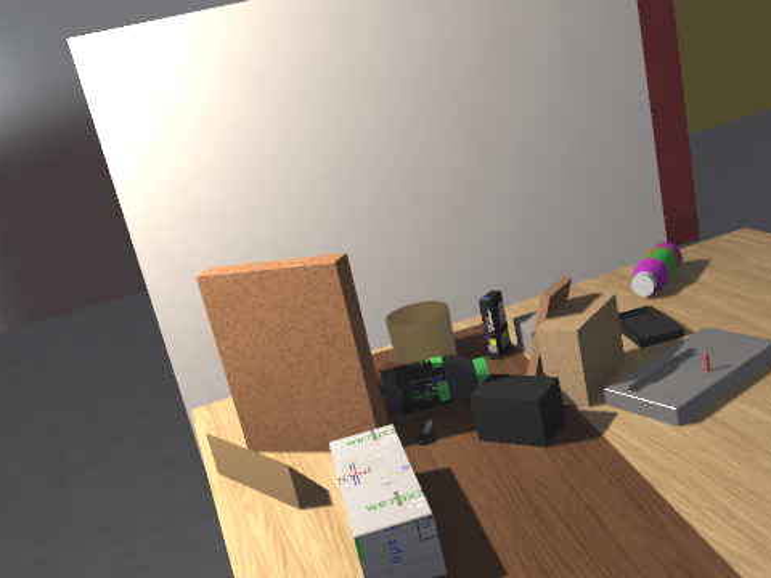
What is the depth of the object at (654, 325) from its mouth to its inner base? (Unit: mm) 8 millimeters
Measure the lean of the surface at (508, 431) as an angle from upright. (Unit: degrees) 0°
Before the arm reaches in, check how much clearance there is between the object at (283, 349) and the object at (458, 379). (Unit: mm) 29 millimeters
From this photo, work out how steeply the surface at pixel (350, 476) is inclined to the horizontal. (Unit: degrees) 0°
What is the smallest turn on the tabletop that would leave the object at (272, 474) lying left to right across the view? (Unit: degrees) 47°
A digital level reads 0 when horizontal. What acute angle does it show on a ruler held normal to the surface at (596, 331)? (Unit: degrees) 0°
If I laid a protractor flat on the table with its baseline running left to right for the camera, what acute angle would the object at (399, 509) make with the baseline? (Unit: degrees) 80°
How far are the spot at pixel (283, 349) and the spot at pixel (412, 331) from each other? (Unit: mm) 195 millimeters
